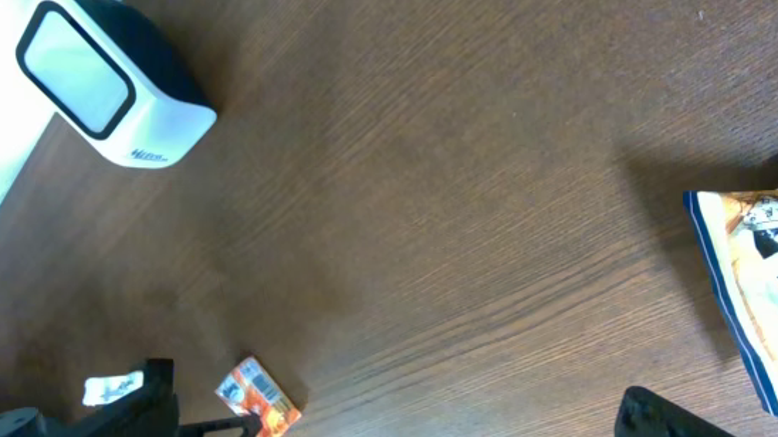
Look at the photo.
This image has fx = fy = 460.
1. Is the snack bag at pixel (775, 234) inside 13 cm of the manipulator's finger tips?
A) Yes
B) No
B
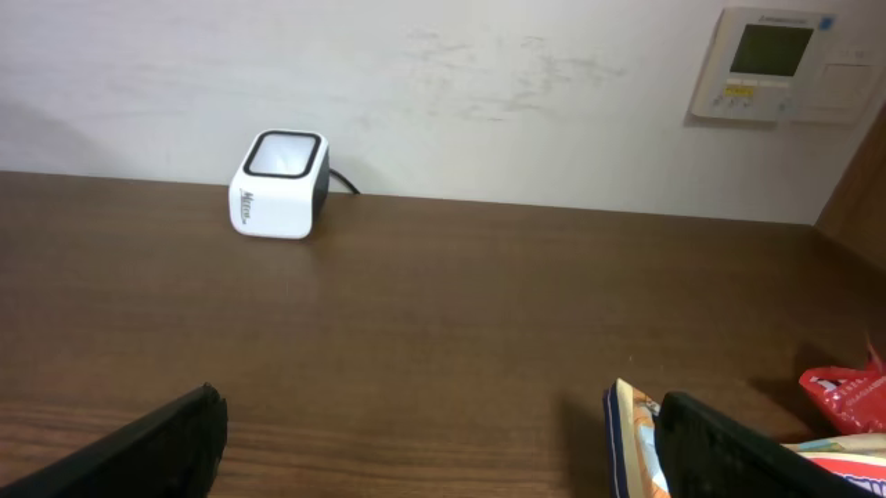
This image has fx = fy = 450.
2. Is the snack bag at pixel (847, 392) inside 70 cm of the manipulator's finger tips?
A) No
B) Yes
B
